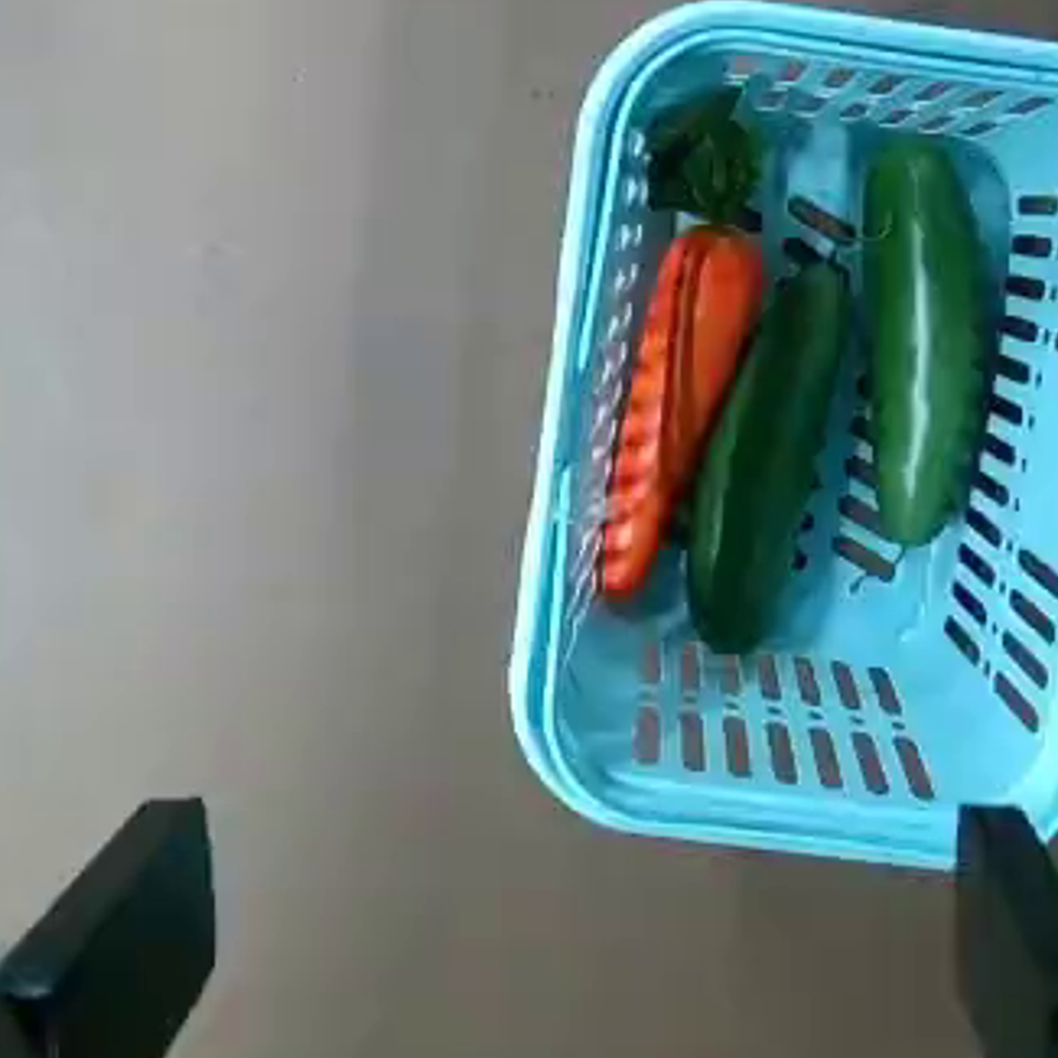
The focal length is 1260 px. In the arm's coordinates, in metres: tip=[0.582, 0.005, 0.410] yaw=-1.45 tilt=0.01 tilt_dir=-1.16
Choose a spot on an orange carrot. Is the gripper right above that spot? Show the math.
Orange carrot: pixel (678, 398)
Going straight down, the gripper lands at: (639, 402)
Offset right in the image: about 0.016 m
Offset up in the image: about 0.002 m
Image right, in the arm's axes = (cos(yaw), sin(yaw)) = (cos(-1.45), sin(-1.45)) = (0.121, -0.993)
Image up, in the arm's axes = (-sin(yaw), cos(yaw)) = (0.993, 0.121)
Move = offset right * image right + offset up * image up = 0.016 * (0.121, -0.993) + 0.002 * (0.993, 0.121) = (0.004, -0.016) m
Target = tip + move = (0.582, 0.005) + (0.004, -0.016) = (0.586, -0.011) m
Length of the move = sqrt(0.004^2 + (-0.016)^2) = 0.016 m
Lined up (within 0.02 m)? 0.016 < 0.02, so yes
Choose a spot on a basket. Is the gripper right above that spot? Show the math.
Basket: pixel (870, 418)
Going straight down, the gripper lands at: (639, 402)
Offset right in the image: about 0.100 m
Offset up in the image: about -0.009 m
Image right, in the arm's axes = (cos(yaw), sin(yaw)) = (cos(-1.45), sin(-1.45)) = (0.121, -0.993)
Image up, in the arm's axes = (-sin(yaw), cos(yaw)) = (0.993, 0.121)
Move = offset right * image right + offset up * image up = 0.100 * (0.121, -0.993) + (-0.009) * (0.993, 0.121) = (0.003, -0.100) m
Target = tip + move = (0.582, 0.005) + (0.003, -0.100) = (0.585, -0.095) m
Length of the move = sqrt(0.003^2 + (-0.100)^2) = 0.100 m
Lined up (within 0.02 m)? 0.100 >= 0.02, so no
